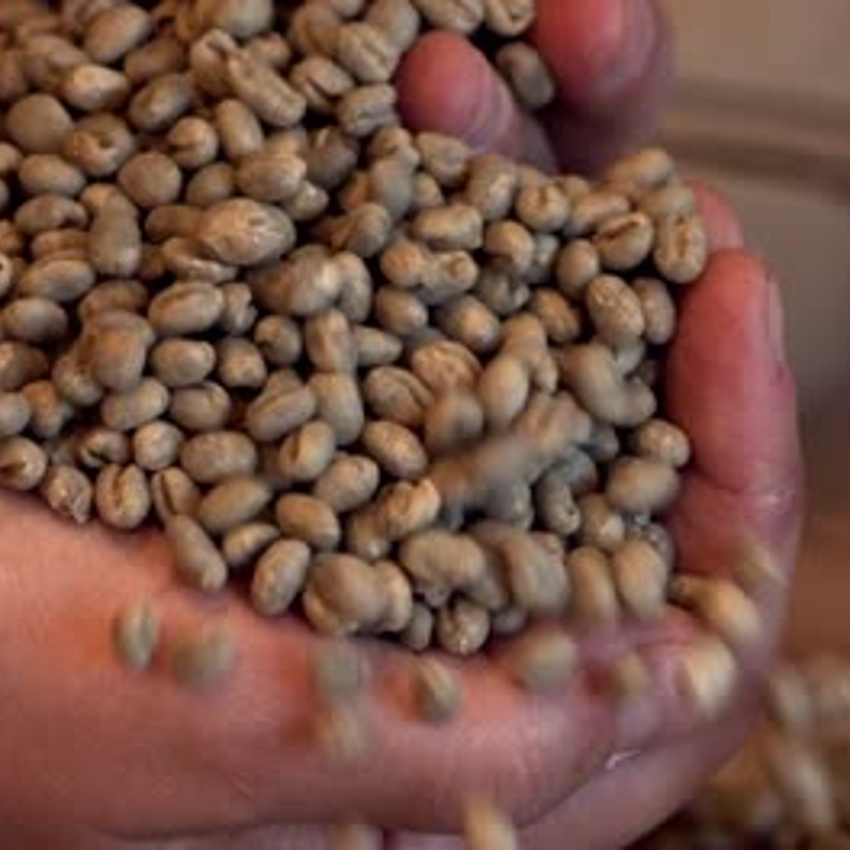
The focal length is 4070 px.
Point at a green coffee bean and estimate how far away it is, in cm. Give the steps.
Position in the image: (246, 233)
Opposite edges: (201, 226), (294, 236)
Apparent span = sqrt((294 - 201)^2 + (236 - 226)^2) = 94 px
True span: about 1.1 cm
Depth = focal length * true span / apparent span = 4070 * 1.1 / 94 = 47.6 cm
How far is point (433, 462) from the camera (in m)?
0.473
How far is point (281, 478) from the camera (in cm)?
47.0
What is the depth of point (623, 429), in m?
0.488
